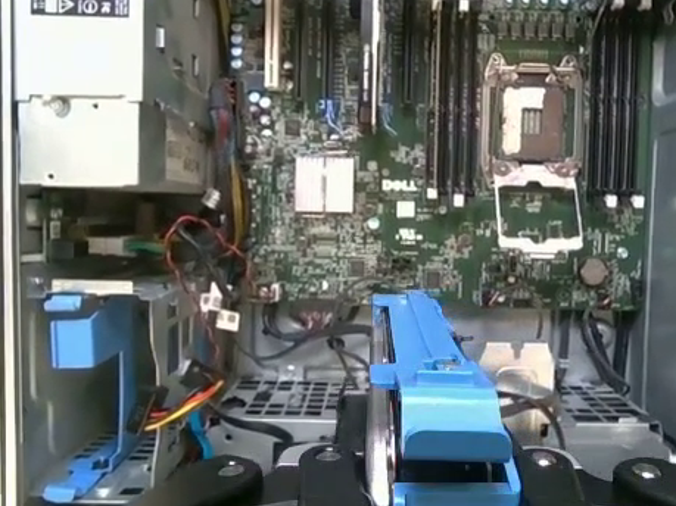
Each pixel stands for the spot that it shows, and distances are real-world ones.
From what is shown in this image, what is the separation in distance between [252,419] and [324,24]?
288mm

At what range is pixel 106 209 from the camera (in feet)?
1.246

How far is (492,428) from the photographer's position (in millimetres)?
94

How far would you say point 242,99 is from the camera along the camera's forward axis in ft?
1.438

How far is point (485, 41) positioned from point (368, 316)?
0.758ft

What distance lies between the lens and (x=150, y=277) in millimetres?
359

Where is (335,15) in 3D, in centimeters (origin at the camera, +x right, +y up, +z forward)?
(-0.2, 18.1, 43.3)

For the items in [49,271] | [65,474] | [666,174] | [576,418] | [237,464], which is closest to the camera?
[237,464]

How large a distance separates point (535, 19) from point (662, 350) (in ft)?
0.872

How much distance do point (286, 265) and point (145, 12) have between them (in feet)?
0.690

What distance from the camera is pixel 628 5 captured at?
41.3cm

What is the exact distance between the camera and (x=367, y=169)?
441mm

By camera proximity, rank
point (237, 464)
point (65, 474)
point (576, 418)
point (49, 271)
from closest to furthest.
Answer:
1. point (237, 464)
2. point (49, 271)
3. point (65, 474)
4. point (576, 418)

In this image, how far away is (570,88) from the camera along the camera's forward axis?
1.403 ft

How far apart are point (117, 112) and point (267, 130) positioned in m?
0.153

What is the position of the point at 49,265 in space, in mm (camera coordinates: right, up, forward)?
(-160, -7, 330)

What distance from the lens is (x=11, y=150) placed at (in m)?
0.302

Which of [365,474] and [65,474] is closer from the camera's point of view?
[365,474]

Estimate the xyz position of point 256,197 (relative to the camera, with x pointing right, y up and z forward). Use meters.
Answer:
(-0.062, 0.043, 0.448)

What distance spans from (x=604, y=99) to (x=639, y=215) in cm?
9.4

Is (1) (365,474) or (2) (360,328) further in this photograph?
(2) (360,328)

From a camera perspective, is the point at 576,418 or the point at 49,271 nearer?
the point at 49,271

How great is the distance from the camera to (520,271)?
44.2 cm
